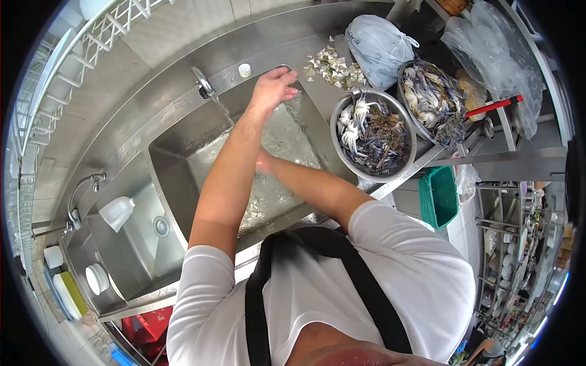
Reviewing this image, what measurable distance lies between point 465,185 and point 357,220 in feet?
4.114

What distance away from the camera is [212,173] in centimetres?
30.6

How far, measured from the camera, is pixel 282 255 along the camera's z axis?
321 mm

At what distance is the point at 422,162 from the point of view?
1.853 feet

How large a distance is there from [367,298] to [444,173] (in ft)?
4.258

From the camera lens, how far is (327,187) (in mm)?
383

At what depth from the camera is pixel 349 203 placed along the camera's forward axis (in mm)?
343

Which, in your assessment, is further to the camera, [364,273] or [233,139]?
[233,139]

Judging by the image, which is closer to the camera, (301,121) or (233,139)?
(233,139)

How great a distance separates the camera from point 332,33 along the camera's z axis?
1.923ft

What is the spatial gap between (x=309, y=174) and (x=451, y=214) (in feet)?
4.706

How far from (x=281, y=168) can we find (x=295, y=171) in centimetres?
4.6

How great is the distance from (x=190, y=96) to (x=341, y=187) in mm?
596

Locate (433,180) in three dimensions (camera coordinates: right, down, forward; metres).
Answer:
(1.030, -0.021, 1.101)

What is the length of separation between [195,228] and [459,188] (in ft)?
4.797

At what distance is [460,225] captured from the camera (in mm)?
1542

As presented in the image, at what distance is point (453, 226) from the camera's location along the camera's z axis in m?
1.514

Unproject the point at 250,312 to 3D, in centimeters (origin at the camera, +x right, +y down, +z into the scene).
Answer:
(-5.0, 15.0, 17.8)

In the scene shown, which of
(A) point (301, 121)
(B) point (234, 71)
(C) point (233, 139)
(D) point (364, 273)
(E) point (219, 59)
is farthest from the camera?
(A) point (301, 121)

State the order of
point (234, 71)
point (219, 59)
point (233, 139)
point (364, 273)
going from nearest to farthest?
point (364, 273) → point (233, 139) → point (219, 59) → point (234, 71)

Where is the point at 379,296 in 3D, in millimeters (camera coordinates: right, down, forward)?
(90, 116, 153)

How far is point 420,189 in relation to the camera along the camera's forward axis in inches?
41.32

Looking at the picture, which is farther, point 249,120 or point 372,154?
point 372,154
